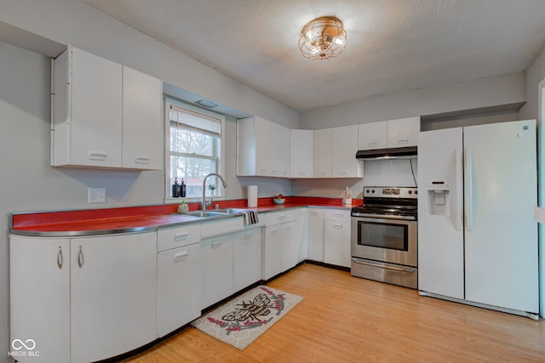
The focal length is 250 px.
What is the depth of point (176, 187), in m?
2.654
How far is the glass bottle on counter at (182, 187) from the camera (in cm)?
270.6
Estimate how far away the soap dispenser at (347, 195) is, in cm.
390.0
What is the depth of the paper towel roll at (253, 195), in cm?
352.5
